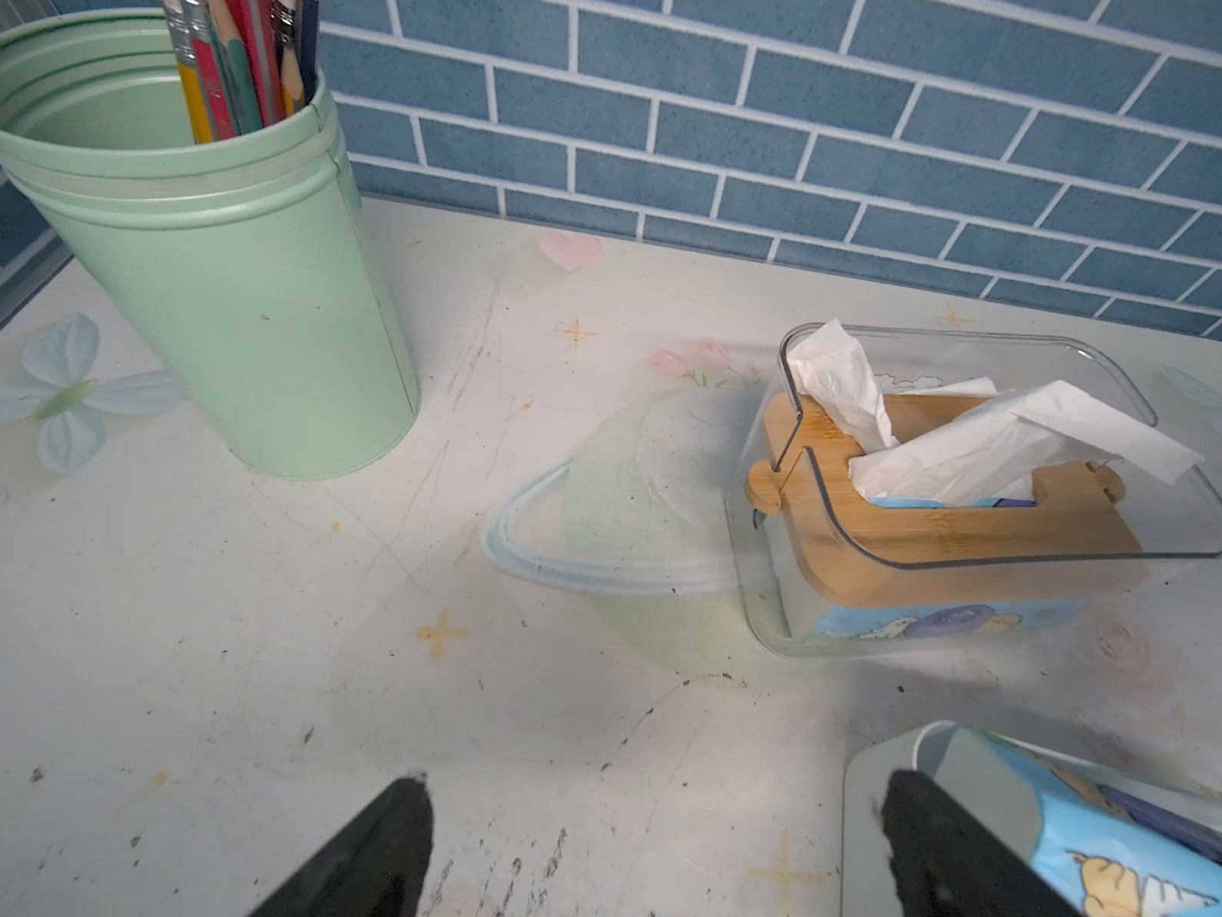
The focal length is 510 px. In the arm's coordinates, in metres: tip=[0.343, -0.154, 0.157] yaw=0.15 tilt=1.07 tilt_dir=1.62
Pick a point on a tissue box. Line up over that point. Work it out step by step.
Tissue box: pixel (860, 578)
Going straight down, the gripper lands at: (594, 829)
Offset right in the picture ≈ 0.090 m
Offset up in the picture ≈ 0.073 m
Picture right, in the arm's axes = (cos(yaw), sin(yaw)) = (cos(0.15), sin(0.15)) = (0.989, 0.149)
Picture up, in the arm's axes = (-sin(yaw), cos(yaw)) = (-0.149, 0.989)
Move = offset right × picture right + offset up × picture up = 0.090 × (0.989, 0.149) + 0.073 × (-0.149, 0.989) = (0.078, 0.086) m
New position = tip + move = (0.343, -0.154) + (0.078, 0.086) = (0.421, -0.068) m
Length of the move = √(0.078² + 0.086²) = 0.116 m
Lined up already (within 0.02 m)? 0.116 ≥ 0.02, so no
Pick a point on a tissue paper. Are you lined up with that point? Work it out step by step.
Tissue paper: pixel (977, 456)
Going straight down, the gripper lands at: (594, 829)
Offset right in the picture ≈ 0.146 m
Offset up in the picture ≈ 0.122 m
Picture right, in the arm's axes = (cos(yaw), sin(yaw)) = (cos(0.15), sin(0.15)) = (0.989, 0.149)
Picture up, in the arm's axes = (-sin(yaw), cos(yaw)) = (-0.149, 0.989)
Move = offset right × picture right + offset up × picture up = 0.146 × (0.989, 0.149) + 0.122 × (-0.149, 0.989) = (0.126, 0.142) m
New position = tip + move = (0.343, -0.154) + (0.126, 0.142) = (0.469, -0.012) m
Length of the move = √(0.126² + 0.142²) = 0.190 m
Lined up (within 0.02 m)? 0.190 ≥ 0.02, so no
